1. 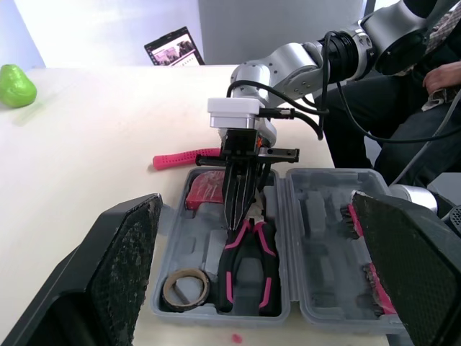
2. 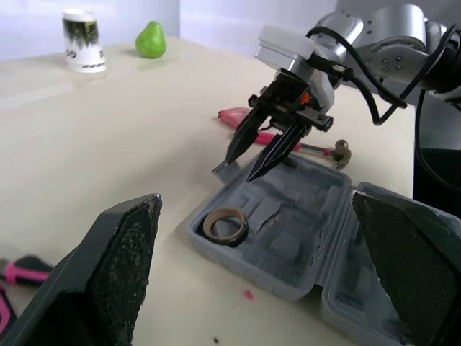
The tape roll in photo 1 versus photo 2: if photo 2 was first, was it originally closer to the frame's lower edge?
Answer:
no
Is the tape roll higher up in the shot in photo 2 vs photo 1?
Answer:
yes
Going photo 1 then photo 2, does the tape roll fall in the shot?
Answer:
no
